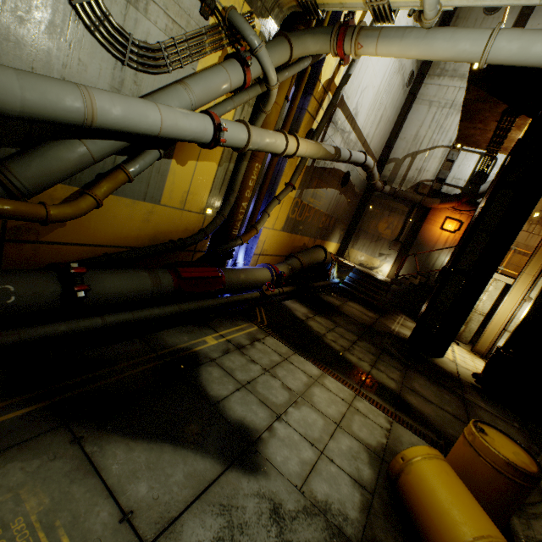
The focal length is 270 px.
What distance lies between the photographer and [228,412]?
152 inches

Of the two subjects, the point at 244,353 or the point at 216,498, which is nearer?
the point at 216,498

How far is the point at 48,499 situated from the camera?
90.0 inches

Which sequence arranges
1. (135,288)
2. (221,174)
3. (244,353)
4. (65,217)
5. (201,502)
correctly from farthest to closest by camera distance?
(221,174), (244,353), (135,288), (65,217), (201,502)

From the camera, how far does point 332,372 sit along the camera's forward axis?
595 cm

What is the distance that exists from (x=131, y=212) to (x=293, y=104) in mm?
5915

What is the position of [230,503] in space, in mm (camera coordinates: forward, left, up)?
(2770, 411, -2376)

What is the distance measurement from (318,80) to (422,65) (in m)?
11.0

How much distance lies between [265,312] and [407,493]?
5111 millimetres

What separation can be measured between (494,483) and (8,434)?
531cm

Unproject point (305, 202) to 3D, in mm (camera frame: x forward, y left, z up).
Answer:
(11461, -1451, 2883)

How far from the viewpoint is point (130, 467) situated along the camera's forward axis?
2736 millimetres

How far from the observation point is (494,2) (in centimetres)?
441

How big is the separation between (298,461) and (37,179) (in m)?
5.07

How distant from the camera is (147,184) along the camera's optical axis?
563 centimetres

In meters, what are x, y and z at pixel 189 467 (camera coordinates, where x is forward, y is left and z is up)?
(2.96, 0.89, -2.14)

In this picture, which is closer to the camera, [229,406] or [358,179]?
[229,406]

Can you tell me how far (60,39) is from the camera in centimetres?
374

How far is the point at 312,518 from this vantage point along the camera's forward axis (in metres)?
2.93

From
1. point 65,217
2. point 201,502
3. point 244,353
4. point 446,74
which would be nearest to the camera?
point 201,502

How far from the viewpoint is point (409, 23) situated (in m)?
11.9

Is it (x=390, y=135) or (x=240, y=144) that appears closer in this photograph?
(x=240, y=144)

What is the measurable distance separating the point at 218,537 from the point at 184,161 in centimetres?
624
